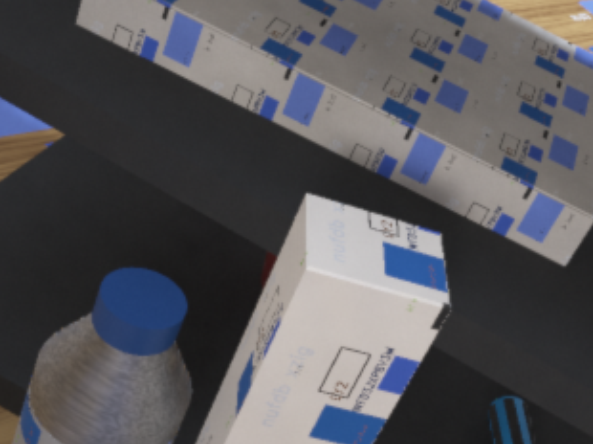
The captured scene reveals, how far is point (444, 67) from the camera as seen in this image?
0.48 meters

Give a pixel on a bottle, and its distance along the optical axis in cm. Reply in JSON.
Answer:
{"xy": [98, 420], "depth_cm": 40.3}

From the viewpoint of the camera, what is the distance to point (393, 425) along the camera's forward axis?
563 millimetres

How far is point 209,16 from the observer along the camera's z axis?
447 millimetres

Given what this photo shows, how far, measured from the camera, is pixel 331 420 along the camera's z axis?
1.213ft

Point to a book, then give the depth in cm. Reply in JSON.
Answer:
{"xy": [366, 58], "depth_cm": 46.6}

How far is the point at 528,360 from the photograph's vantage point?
0.40 metres

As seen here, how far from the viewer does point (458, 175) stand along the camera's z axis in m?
0.44

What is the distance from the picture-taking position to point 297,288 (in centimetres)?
33.6

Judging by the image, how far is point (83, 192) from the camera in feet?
2.04
